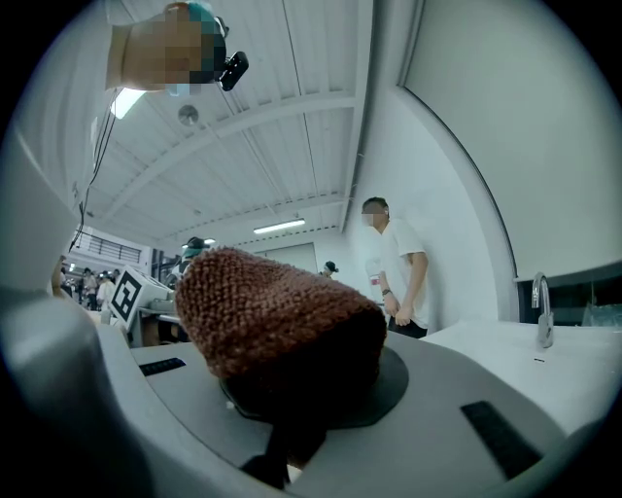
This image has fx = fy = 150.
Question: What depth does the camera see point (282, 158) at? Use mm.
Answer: about 1830 mm

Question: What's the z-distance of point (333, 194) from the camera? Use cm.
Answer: about 279.2 cm

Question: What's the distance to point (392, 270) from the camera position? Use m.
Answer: about 0.844 m

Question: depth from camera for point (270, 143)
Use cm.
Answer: about 157.0 cm

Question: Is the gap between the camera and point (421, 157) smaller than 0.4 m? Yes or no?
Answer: no

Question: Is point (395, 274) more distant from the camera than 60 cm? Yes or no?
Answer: yes

